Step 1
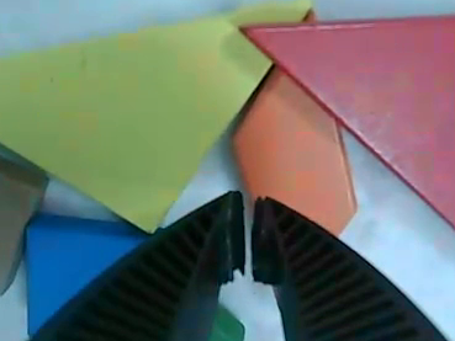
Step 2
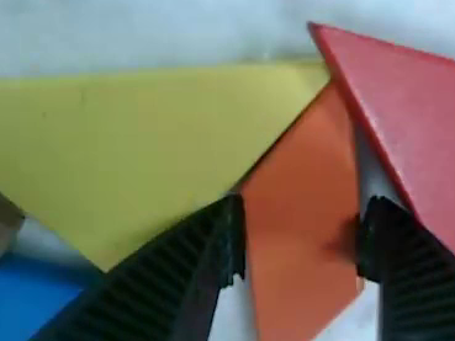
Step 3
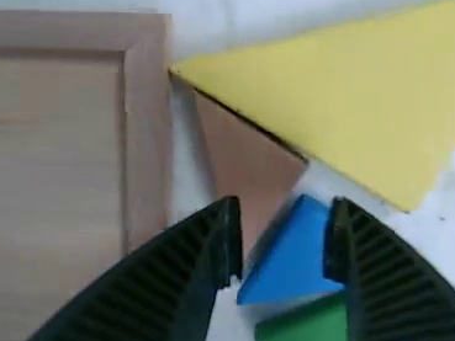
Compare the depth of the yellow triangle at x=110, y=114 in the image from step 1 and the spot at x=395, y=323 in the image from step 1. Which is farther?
yellow triangle at x=110, y=114 in the image from step 1
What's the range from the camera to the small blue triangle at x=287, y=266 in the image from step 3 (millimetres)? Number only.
147
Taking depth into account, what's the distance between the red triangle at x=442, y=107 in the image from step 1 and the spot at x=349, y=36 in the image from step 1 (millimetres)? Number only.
27
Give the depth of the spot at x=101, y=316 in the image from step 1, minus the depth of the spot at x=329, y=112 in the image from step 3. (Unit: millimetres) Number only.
-44
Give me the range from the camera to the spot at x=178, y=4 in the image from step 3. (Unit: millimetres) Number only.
147
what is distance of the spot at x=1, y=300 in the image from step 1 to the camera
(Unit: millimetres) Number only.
167
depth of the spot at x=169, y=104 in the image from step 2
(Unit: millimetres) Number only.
118
